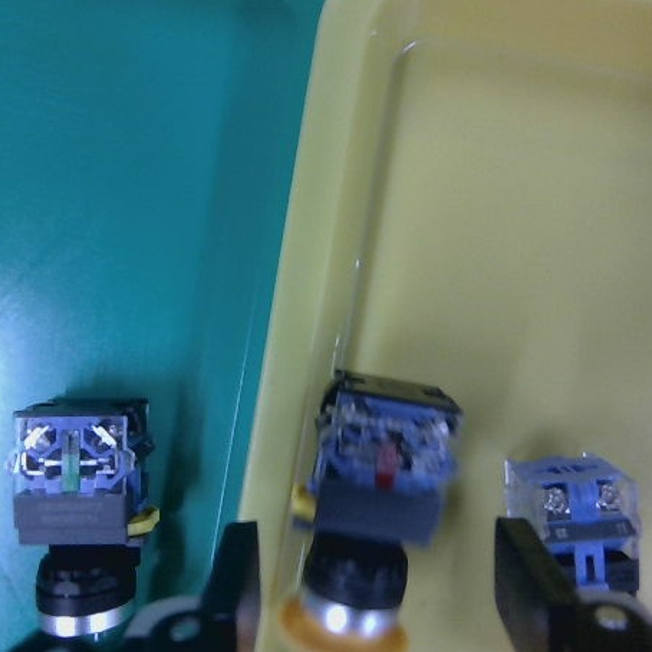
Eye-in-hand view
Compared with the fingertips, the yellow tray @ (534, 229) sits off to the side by 5.7 centimetres right.
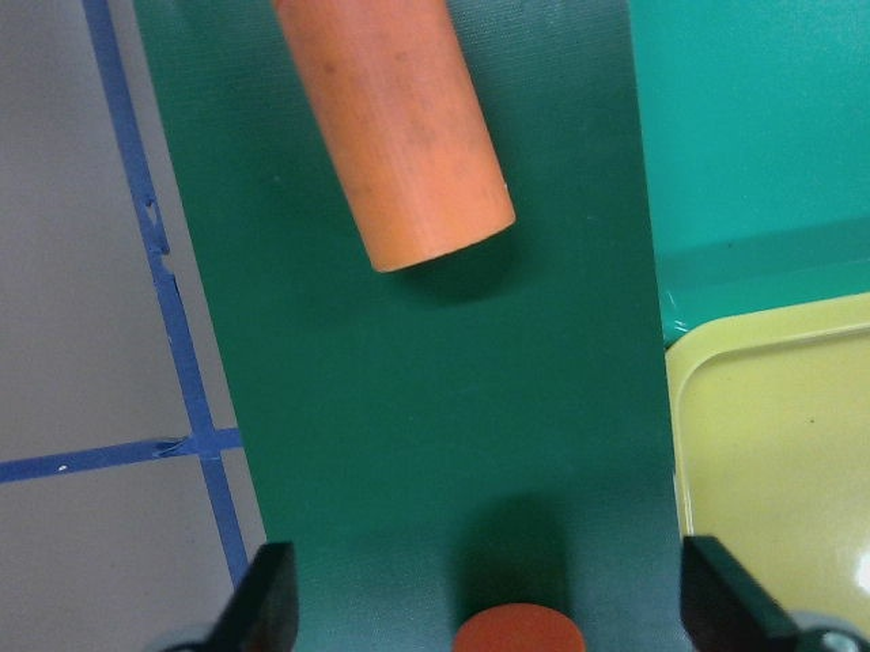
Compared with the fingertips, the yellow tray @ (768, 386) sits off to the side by 14.1 centimetres right.
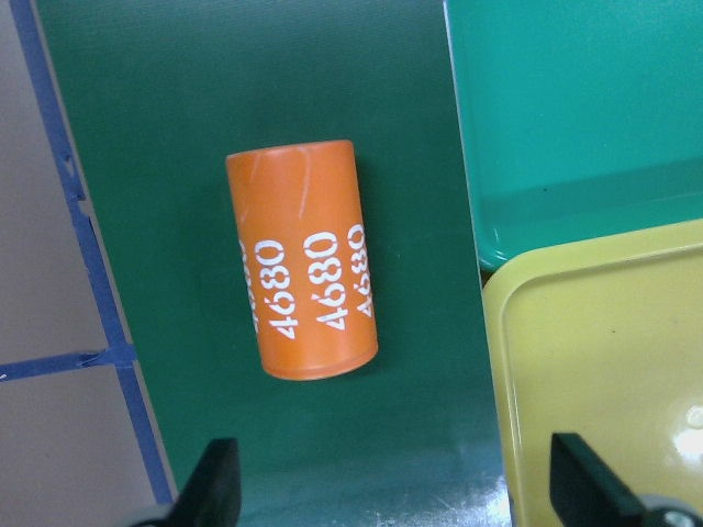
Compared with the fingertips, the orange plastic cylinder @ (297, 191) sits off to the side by 3.0 centimetres left.
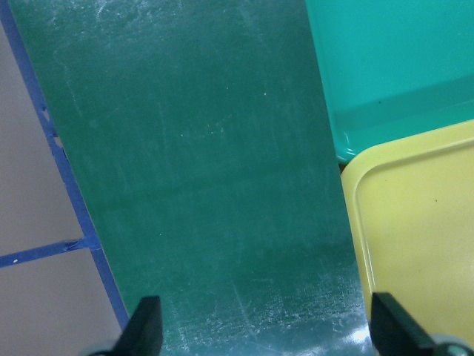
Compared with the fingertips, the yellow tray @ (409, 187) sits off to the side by 12.6 centimetres right.
